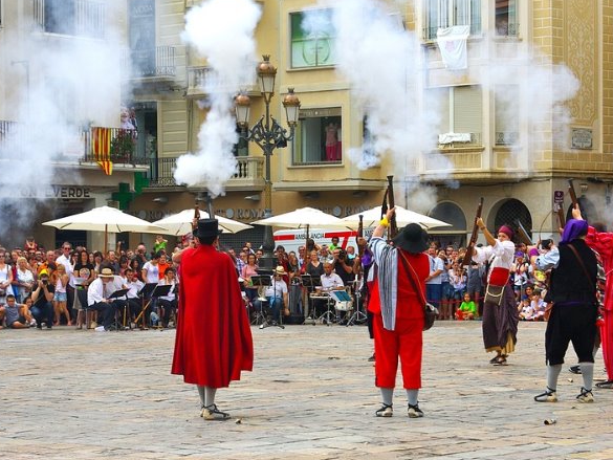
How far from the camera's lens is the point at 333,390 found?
1603 centimetres

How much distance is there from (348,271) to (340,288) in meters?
1.04

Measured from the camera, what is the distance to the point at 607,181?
41.5 m

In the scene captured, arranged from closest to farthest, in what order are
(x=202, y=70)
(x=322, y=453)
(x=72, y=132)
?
1. (x=322, y=453)
2. (x=72, y=132)
3. (x=202, y=70)

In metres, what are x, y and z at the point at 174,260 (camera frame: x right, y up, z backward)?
(-1.25, -0.29, -14.41)

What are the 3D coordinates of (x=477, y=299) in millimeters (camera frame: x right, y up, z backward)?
(3710, -1502, -33003)

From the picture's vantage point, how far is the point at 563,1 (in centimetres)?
4071

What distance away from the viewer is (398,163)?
144 ft

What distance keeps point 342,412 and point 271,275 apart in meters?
17.6

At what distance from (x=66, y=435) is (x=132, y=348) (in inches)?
454

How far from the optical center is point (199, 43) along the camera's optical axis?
39079 mm

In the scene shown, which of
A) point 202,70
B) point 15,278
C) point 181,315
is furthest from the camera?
point 202,70

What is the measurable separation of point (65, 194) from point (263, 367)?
2222 cm

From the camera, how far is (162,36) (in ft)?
156

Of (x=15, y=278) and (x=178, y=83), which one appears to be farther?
(x=178, y=83)

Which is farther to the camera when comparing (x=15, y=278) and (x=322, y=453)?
(x=15, y=278)

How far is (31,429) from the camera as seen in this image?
12.9 m

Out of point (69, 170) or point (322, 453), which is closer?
point (322, 453)

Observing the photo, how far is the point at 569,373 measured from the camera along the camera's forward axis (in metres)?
18.2

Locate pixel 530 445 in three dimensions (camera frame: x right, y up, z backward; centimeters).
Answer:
(169, -163, -1147)

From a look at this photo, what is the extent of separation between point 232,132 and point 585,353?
27973mm

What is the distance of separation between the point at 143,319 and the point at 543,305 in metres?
8.47

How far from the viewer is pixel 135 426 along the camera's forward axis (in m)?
13.0
